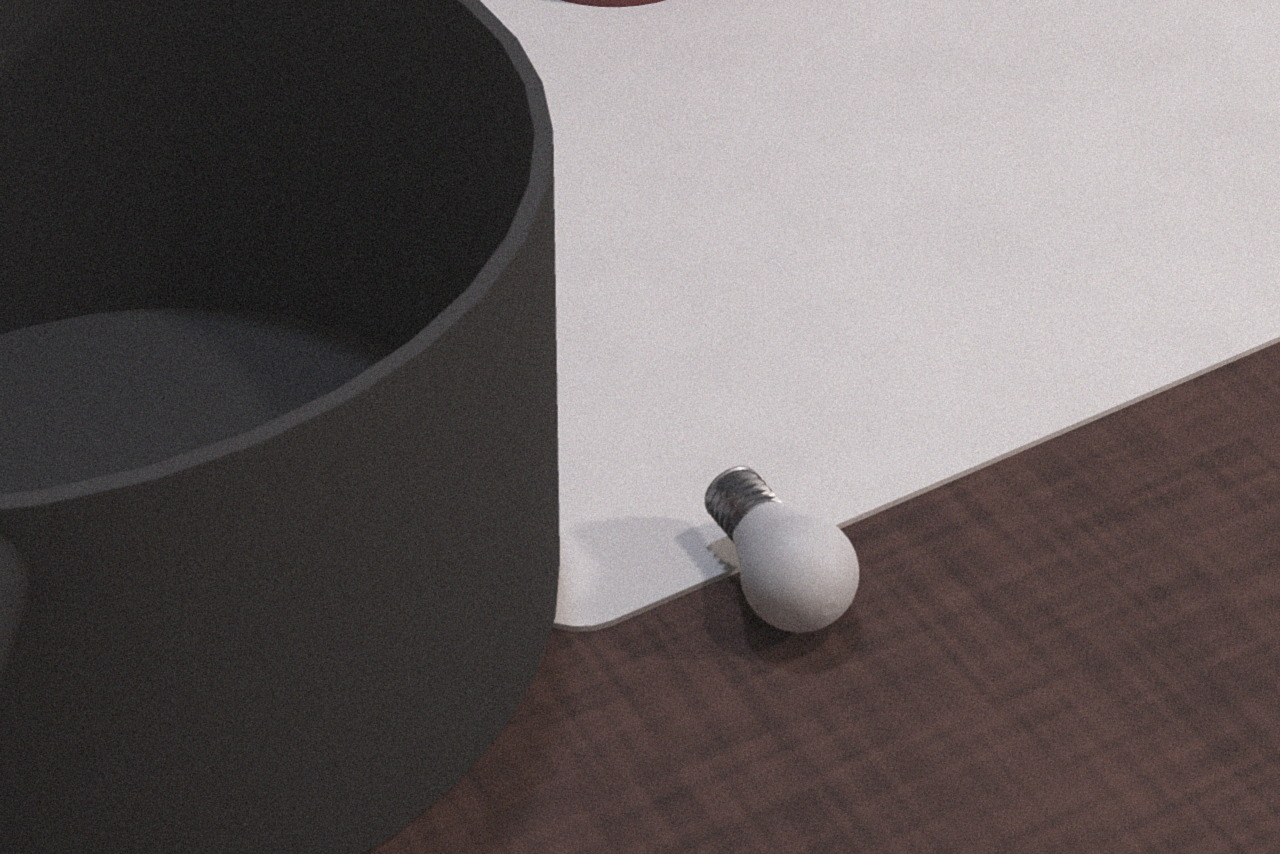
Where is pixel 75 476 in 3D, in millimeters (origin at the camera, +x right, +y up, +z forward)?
(-109, -10, 447)

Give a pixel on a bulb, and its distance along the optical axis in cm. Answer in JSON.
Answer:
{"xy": [783, 553], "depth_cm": 40.5}

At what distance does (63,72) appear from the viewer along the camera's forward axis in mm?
451

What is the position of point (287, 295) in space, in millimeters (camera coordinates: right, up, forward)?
(-73, 27, 481)

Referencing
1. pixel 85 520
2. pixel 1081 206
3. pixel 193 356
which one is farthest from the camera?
pixel 1081 206

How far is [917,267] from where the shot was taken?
0.501m

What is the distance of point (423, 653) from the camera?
365mm

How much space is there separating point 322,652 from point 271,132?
145 millimetres

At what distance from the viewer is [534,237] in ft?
1.166

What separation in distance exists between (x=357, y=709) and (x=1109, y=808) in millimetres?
127

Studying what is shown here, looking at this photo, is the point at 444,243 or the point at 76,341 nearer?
the point at 444,243

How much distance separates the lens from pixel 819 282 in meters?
0.498

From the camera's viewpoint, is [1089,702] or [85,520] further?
[1089,702]

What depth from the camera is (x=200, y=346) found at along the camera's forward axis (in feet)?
1.567

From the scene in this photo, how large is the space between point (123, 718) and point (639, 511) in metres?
0.134

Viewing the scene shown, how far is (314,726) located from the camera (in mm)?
355

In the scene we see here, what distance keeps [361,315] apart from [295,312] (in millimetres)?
17

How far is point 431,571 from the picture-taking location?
0.356 metres
